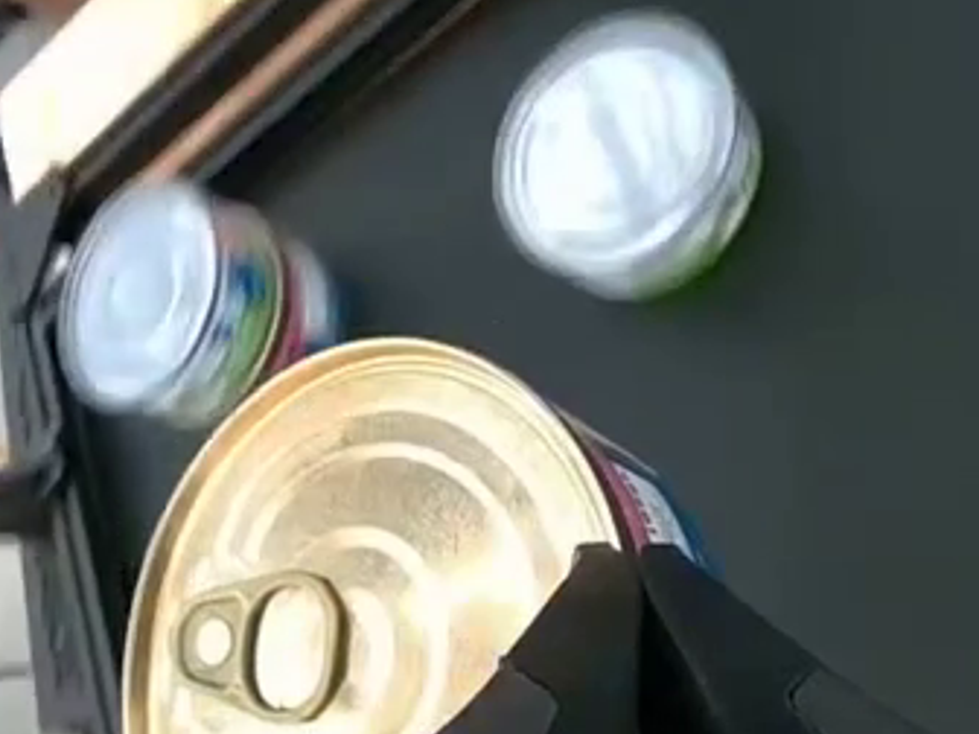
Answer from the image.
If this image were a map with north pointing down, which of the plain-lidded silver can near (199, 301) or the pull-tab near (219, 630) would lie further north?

the pull-tab

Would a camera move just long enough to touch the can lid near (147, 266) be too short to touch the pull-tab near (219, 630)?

no

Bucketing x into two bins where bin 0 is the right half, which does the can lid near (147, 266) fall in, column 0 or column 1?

column 1

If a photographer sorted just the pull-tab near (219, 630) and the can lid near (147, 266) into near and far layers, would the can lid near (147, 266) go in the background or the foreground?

the background

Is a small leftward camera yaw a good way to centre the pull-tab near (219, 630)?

yes

